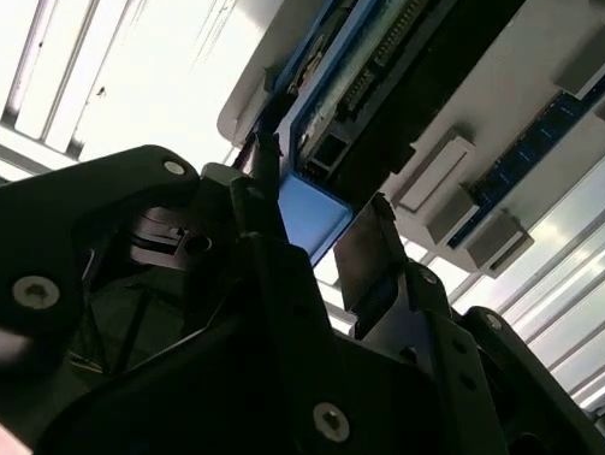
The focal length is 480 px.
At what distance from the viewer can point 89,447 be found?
0.055 meters

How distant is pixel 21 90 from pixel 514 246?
1.009ft

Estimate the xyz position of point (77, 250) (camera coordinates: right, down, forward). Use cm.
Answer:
(-3.7, 0.4, 7.7)

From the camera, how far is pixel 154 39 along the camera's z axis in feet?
0.830

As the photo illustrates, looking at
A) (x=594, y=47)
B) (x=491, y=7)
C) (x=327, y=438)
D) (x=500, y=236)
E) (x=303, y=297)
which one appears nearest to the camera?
(x=327, y=438)

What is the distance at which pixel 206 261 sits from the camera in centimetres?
10.7

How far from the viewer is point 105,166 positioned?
3.64 inches

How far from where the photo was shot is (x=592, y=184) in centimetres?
31.2

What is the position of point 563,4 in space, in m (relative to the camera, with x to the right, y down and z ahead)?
(0.134, -0.115, 0.246)

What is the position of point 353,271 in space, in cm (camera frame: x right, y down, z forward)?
(1.5, 1.3, 14.2)

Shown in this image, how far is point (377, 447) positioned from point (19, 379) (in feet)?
0.168

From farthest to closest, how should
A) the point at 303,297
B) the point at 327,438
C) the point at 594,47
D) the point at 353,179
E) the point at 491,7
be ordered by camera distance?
the point at 594,47, the point at 353,179, the point at 491,7, the point at 303,297, the point at 327,438

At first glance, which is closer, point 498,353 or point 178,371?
point 178,371

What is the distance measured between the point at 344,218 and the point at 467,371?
0.172 ft

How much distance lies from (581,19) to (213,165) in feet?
0.754

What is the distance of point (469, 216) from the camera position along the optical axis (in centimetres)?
28.5

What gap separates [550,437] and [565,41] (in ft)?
0.764

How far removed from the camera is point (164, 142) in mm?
285

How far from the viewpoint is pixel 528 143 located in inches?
10.82

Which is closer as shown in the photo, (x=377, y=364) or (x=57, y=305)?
(x=57, y=305)

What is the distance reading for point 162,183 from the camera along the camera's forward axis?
9.7 centimetres

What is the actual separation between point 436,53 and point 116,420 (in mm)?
101

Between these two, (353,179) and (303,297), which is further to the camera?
(353,179)
